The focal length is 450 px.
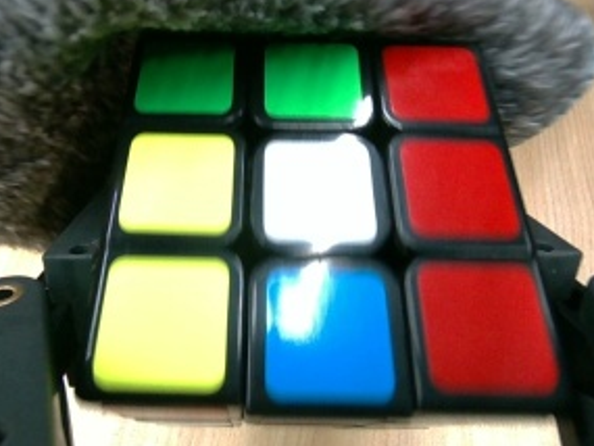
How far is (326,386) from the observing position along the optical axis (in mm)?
62

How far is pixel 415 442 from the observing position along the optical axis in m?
0.161

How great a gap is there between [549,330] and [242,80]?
0.063 meters

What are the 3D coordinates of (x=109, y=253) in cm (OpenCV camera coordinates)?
(-2.9, 0.5, 6.8)

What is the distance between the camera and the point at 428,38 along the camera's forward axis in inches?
3.46

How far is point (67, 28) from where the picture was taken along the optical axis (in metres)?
0.072

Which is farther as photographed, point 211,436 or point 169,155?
point 211,436

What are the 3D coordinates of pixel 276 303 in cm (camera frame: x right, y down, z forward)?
(-0.3, 1.2, 6.6)

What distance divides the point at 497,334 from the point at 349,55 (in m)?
0.054

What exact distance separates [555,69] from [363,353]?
0.256 ft

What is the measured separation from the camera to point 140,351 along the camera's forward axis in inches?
2.45

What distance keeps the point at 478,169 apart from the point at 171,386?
0.059 meters

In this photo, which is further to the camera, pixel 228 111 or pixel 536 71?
pixel 536 71

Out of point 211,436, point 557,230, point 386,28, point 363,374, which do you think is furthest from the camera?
point 557,230

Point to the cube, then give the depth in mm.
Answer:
[319,226], 71 mm

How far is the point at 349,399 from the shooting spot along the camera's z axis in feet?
0.202

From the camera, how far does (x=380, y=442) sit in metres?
0.162

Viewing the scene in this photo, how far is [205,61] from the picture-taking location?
0.271ft
